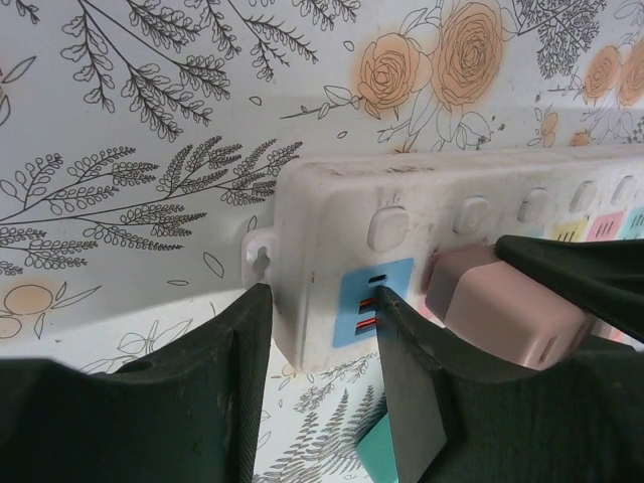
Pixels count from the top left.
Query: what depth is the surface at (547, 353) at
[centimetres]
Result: 12.9
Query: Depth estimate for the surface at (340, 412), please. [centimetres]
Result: 22.7
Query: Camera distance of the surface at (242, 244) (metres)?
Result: 0.145
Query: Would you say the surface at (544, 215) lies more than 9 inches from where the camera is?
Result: no
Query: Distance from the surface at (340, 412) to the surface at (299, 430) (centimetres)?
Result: 2.7
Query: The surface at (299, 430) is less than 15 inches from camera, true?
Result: yes
